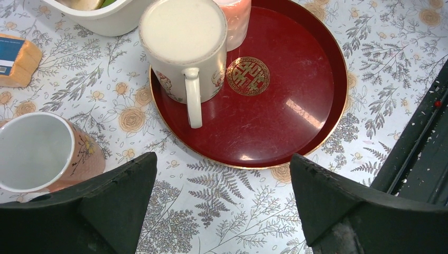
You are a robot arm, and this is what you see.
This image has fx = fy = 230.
hand lateral shift for the mug seen at (x=52, y=156): 221 millimetres to the left
forward gap from the jaw tips along the approach axis to the mug seen at (x=52, y=156): 77 millimetres
